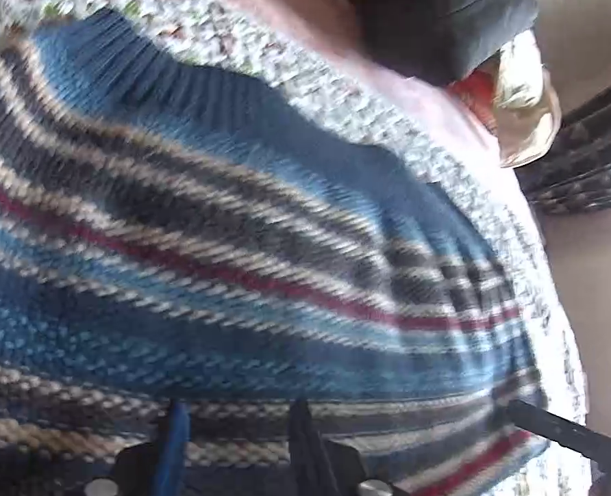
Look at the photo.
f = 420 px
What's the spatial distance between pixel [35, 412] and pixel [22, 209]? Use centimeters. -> I'd say 6.6 cm.
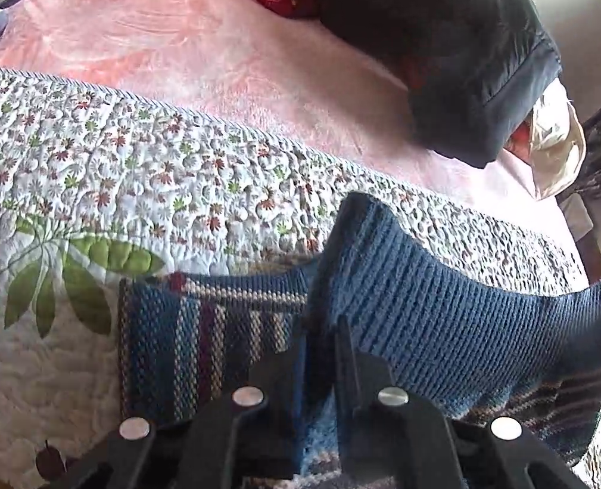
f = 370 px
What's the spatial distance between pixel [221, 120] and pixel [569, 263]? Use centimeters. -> I'd say 78.4 cm.
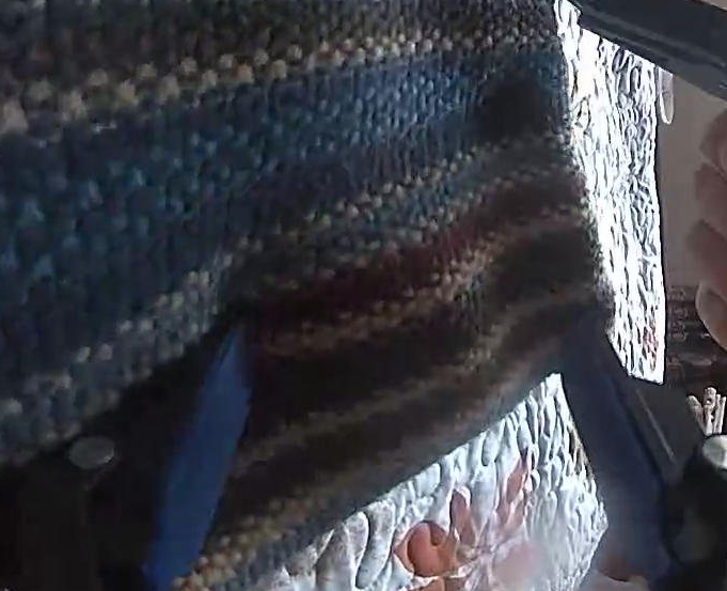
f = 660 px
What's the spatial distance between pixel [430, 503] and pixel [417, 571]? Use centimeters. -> I'd say 3.0 cm.
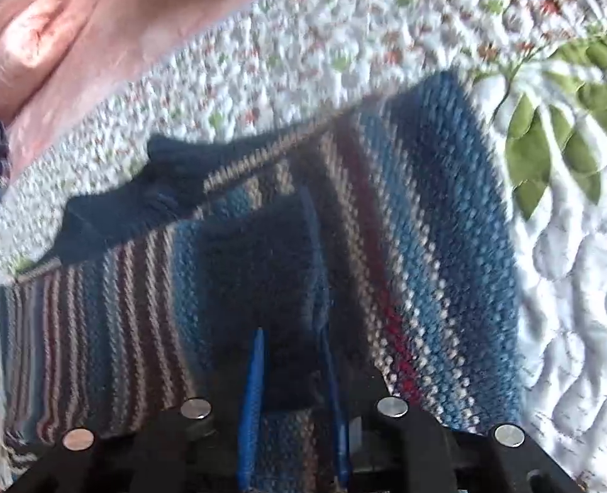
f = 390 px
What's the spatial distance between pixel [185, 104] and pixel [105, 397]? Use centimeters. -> I'd say 23.8 cm.
